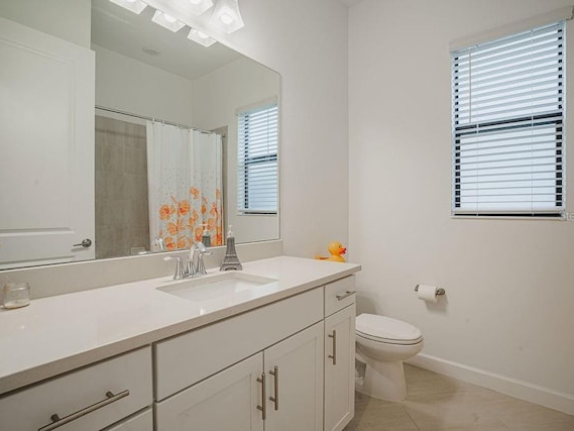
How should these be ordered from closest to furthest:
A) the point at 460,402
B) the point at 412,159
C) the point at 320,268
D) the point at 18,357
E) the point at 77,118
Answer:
the point at 18,357 < the point at 77,118 < the point at 320,268 < the point at 460,402 < the point at 412,159

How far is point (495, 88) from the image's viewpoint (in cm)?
192

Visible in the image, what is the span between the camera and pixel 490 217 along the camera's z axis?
193 centimetres

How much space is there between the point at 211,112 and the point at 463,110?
1.68 metres

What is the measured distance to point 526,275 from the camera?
5.95 ft

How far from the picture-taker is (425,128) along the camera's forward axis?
216cm

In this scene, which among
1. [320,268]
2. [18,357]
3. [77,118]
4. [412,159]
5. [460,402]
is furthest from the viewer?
[412,159]

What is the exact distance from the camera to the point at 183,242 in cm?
146

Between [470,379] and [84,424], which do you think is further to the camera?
[470,379]

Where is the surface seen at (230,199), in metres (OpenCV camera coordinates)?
(-0.32, -0.09, 1.71)

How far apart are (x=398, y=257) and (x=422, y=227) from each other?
30cm

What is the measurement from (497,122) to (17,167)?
245cm

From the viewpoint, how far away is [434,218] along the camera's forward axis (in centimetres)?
214

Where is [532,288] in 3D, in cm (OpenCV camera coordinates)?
(150, 44, 180)

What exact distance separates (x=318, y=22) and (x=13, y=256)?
2.31m

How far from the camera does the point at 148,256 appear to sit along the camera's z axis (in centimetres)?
130

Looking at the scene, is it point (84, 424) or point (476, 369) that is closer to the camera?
point (84, 424)

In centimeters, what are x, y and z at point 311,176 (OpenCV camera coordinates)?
(18, -29, 220)

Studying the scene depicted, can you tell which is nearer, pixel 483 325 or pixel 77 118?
pixel 77 118

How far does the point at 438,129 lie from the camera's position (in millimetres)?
2104

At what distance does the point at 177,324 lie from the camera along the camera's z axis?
77 cm

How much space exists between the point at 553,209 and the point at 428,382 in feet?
4.44

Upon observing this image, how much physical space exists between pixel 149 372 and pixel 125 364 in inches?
2.7
